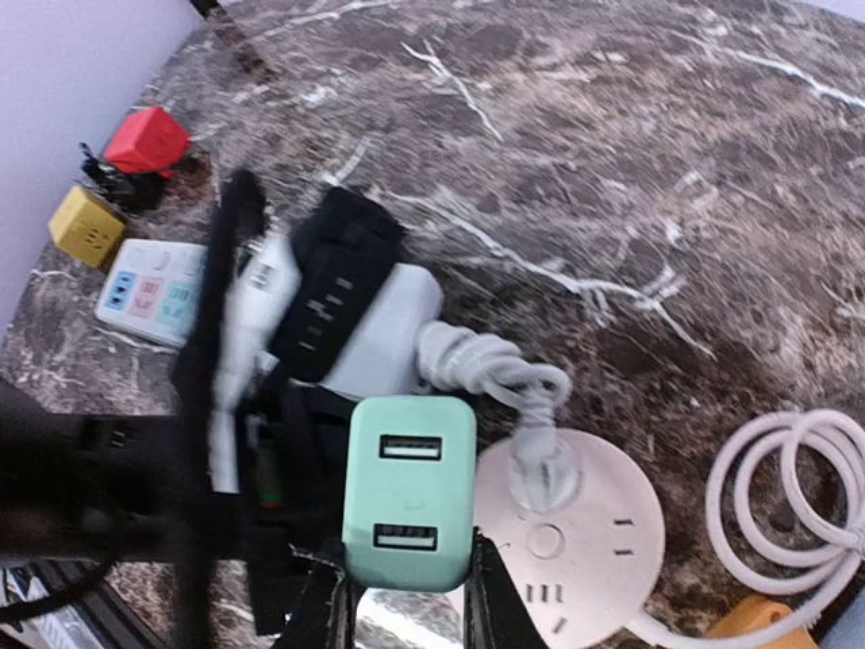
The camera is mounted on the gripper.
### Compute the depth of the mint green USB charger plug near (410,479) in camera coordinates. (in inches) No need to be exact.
Depth: 3in.

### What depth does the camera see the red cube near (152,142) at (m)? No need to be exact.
That's 0.39m.

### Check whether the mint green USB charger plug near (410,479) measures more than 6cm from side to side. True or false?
false

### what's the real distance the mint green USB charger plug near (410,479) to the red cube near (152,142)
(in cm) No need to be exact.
Estimated: 46cm.

